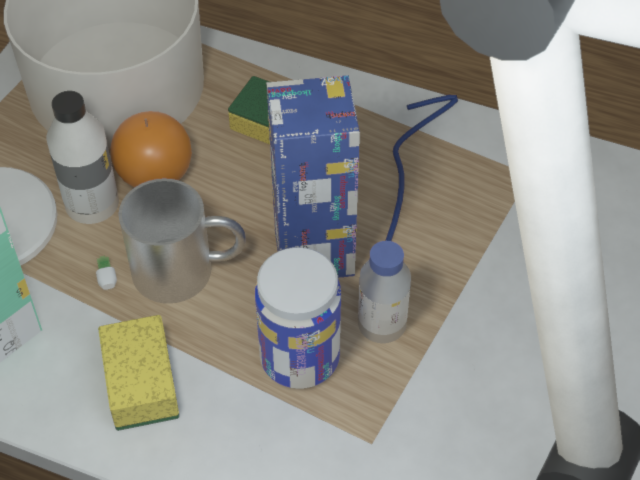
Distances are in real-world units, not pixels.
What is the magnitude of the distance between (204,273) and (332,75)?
31.1 cm

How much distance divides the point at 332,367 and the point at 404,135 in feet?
0.994

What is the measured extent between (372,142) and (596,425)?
55.5cm

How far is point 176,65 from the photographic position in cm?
125.3

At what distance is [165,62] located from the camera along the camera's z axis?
4.049 feet

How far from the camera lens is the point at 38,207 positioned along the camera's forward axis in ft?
4.054

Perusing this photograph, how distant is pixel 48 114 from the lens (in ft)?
4.215

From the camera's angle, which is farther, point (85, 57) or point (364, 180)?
point (85, 57)

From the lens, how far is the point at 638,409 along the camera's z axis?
1.112m

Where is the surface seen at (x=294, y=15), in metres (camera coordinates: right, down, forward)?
(-0.052, -0.460, 2.511)

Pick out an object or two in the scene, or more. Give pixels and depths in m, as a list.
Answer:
- box [315, 167]: 1.061 m

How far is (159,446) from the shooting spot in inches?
42.94

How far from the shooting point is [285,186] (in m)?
1.077

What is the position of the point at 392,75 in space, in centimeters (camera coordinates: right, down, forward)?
(14.3, -32.3, 240.8)

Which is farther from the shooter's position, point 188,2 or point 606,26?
point 188,2

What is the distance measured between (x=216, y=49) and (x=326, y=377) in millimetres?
452

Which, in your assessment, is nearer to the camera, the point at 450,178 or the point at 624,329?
the point at 624,329

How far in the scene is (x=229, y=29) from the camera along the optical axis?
8.160 ft
